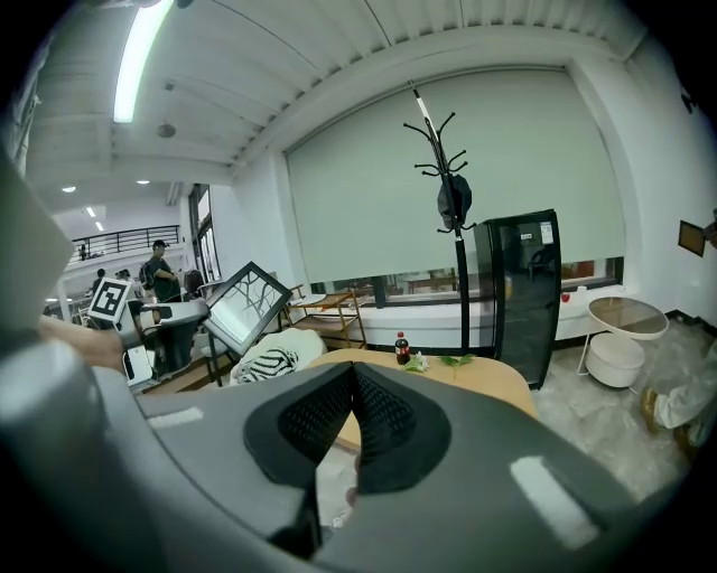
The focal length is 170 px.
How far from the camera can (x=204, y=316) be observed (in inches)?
8.28

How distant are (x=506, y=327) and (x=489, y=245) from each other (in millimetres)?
451

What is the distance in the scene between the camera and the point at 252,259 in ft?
7.615

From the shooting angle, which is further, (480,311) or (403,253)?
(403,253)

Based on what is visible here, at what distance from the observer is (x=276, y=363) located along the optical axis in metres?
1.106

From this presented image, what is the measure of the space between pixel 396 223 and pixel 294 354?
1418mm

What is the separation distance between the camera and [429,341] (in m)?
1.346

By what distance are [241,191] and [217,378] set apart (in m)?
2.534

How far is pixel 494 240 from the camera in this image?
681mm

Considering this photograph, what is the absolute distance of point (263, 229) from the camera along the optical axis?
2.055m

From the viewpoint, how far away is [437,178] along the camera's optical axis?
121.2 centimetres

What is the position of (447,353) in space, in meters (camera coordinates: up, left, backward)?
(-0.639, -0.802, -1.283)

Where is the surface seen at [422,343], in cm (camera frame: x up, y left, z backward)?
(-56.4, -60.3, -137.7)

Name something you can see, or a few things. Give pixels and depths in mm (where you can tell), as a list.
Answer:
- coat rack [464, 285]: 866 mm
- black cabinet [521, 291]

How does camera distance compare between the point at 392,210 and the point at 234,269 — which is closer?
the point at 392,210

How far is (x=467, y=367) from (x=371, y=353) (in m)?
0.490

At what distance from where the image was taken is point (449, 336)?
4.116 ft

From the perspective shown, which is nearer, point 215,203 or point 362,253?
point 362,253
